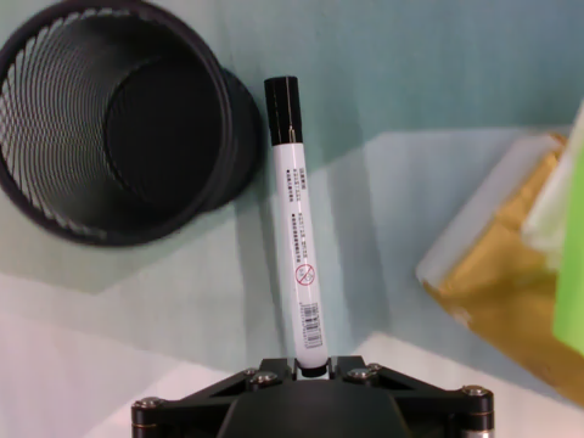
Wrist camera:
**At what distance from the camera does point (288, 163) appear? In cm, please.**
17.1 centimeters.

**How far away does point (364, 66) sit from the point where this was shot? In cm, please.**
30.3 centimeters.

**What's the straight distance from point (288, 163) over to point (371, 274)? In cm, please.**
15.6 centimeters.

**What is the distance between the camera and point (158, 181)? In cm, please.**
31.4 centimeters.

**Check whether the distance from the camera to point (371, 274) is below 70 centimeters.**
Yes.

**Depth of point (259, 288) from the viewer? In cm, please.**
31.9 centimeters.

